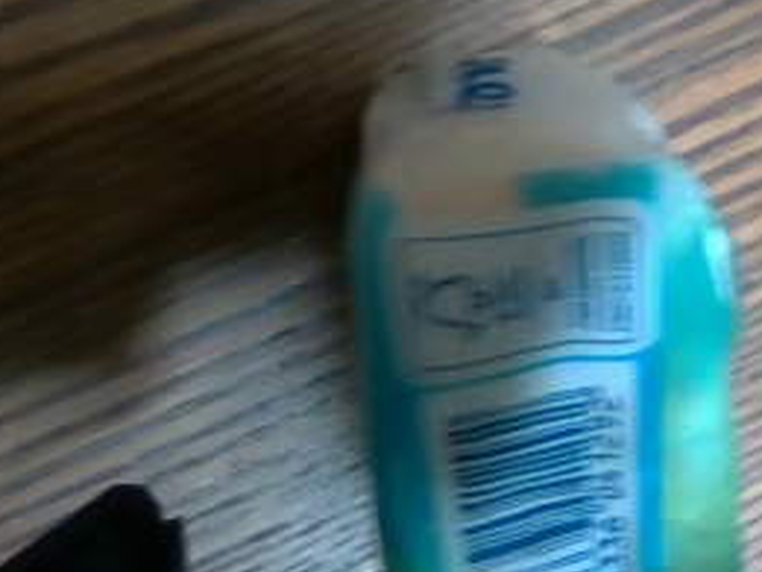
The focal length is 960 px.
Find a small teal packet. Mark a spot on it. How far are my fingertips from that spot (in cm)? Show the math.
Where the fingertips would meet: pixel (441, 542), depth ~ 9.5 cm
Small teal packet: pixel (543, 274), depth ~ 6.8 cm
Ahead = object depth - fingertip depth = 6.8 - 9.5 = -2.7 cm
Right of the fingertips ~ 0.8 cm
Down from the fingertips ~ -2.9 cm
Distance = sqrt(ahead**2 + right**2 + down**2) = sqrt((-2.7)**2 + 0.8**2 + (-2.9)**2) = 4.0 cm
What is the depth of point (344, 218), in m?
0.115
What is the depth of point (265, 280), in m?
0.115
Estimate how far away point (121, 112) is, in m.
0.106
